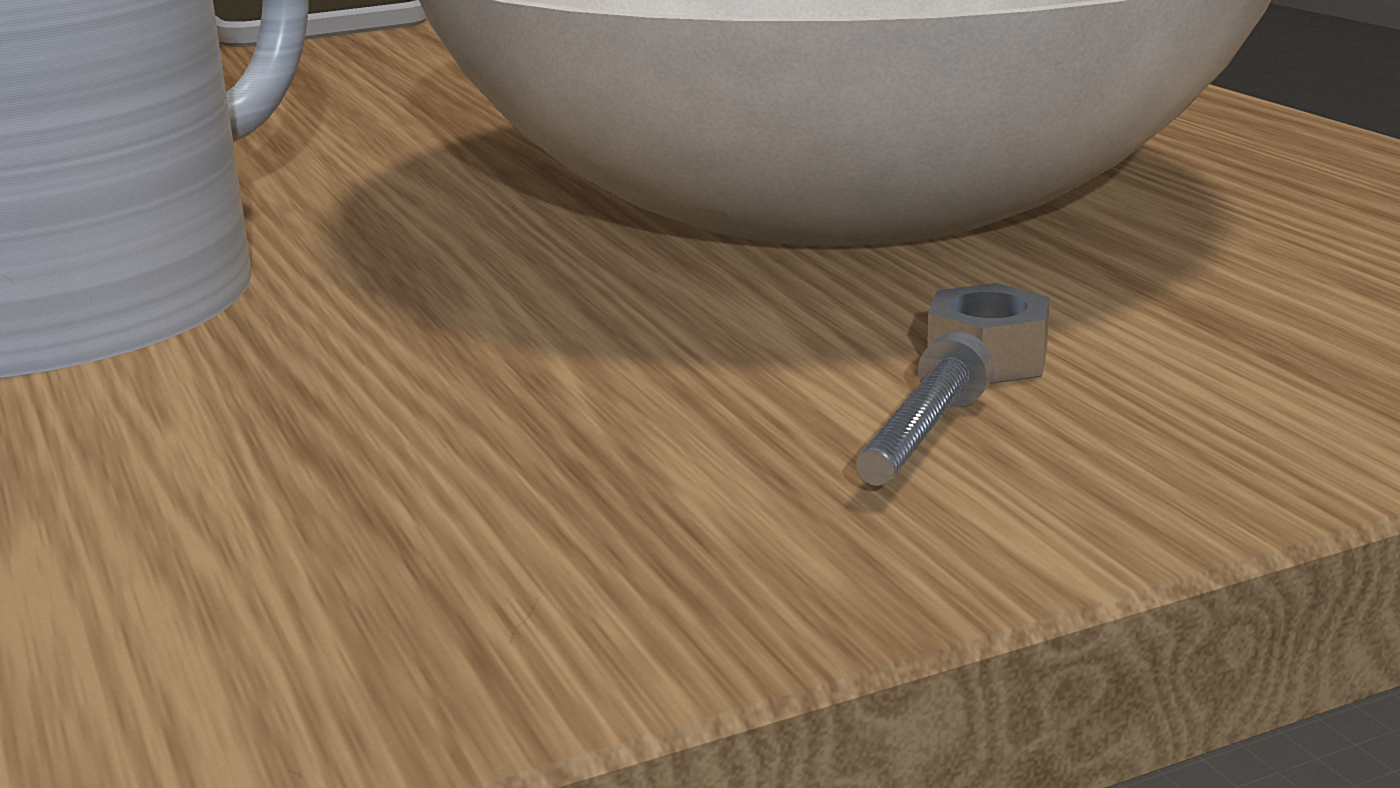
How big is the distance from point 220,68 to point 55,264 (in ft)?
0.178

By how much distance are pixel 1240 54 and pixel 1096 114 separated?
3.457m

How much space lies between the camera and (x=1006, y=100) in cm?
29.7

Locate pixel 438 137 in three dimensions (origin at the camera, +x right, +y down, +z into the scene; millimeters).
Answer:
(-67, -66, 442)

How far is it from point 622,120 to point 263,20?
0.106m

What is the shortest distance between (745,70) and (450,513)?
0.095 metres

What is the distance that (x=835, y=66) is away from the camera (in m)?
0.288

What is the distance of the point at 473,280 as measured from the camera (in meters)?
0.339

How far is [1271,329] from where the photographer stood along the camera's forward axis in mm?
302

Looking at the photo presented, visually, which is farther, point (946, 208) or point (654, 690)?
point (946, 208)

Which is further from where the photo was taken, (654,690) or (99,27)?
(99,27)

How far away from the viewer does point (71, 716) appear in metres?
0.202

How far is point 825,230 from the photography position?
13.17 inches

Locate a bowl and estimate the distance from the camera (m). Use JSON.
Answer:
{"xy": [841, 101], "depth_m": 0.293}

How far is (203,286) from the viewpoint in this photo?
321 millimetres

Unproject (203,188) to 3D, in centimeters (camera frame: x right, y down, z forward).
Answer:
(-9.2, -3.8, 31.7)

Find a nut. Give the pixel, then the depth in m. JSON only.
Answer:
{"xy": [997, 325], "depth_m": 0.280}

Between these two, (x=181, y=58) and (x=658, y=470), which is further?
(x=181, y=58)

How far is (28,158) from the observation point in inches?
11.35
